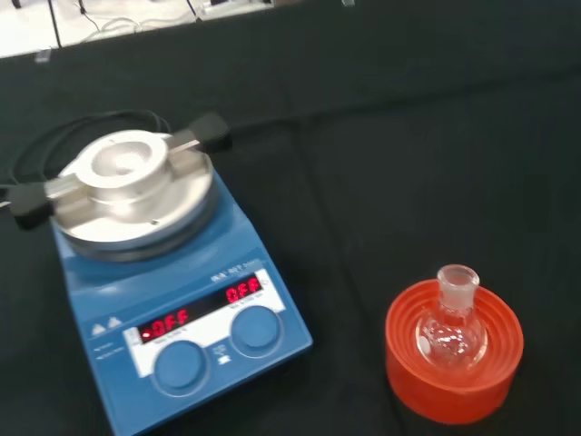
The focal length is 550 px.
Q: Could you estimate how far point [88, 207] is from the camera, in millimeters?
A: 469
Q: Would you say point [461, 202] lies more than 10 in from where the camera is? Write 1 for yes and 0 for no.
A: 1
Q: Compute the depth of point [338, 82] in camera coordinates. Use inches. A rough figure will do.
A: 29
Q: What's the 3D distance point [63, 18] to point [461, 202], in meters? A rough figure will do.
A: 2.68
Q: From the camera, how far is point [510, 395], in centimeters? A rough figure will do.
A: 41
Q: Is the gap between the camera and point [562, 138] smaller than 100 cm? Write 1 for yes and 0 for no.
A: 1
